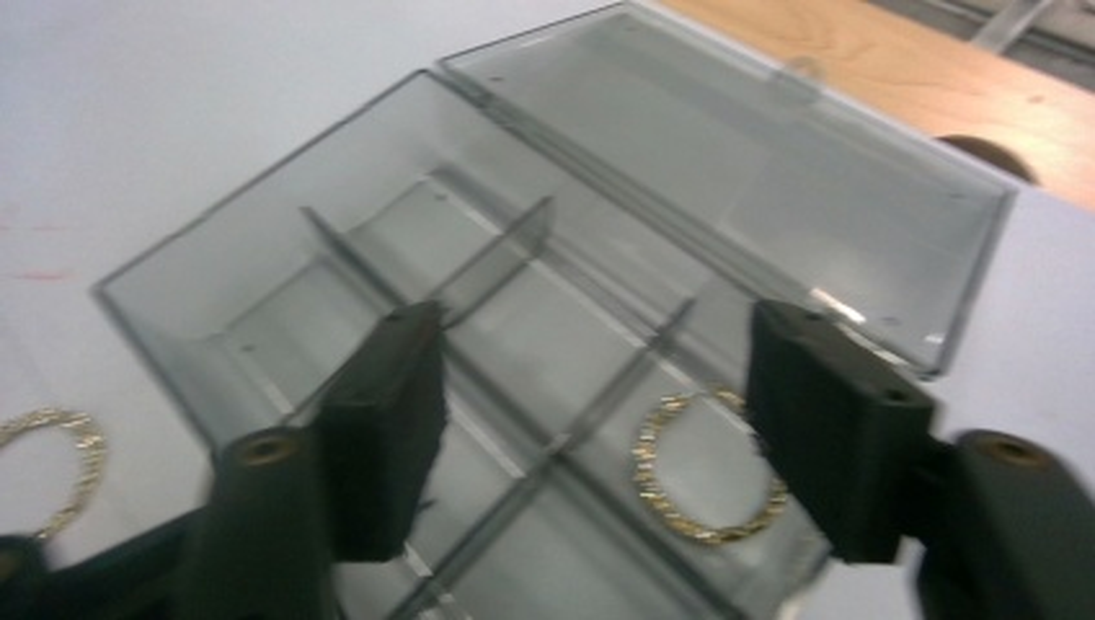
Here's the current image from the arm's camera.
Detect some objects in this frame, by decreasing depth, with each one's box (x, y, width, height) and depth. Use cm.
1. clear plastic box: [98, 5, 912, 612], 21.3 cm
2. gold beaded bracelet: [0, 408, 106, 132], 17.9 cm

